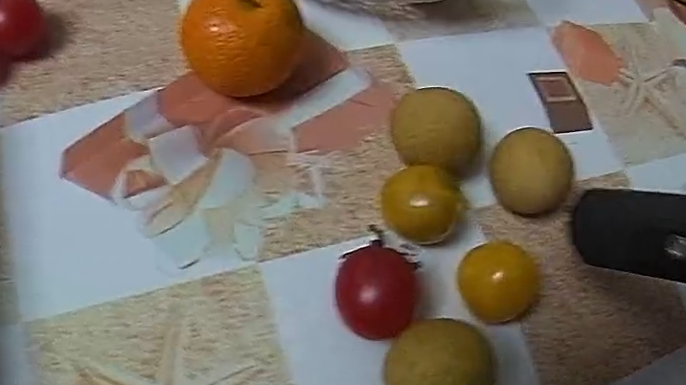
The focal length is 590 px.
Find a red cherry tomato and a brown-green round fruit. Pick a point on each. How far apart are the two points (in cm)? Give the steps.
Red cherry tomato: at (373, 286), depth ≈ 13.9 cm
Brown-green round fruit: at (437, 369), depth ≈ 13.0 cm
Offset across the image ≈ 2.3 cm
Depth offset = 13.9 - 13.0 = 0.9 cm
Distance = √(offset across the image² + depth offset²) = √(2.3² + 0.9²) = 2.5 cm
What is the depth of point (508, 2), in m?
0.20
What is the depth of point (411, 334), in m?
0.14
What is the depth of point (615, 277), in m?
0.16
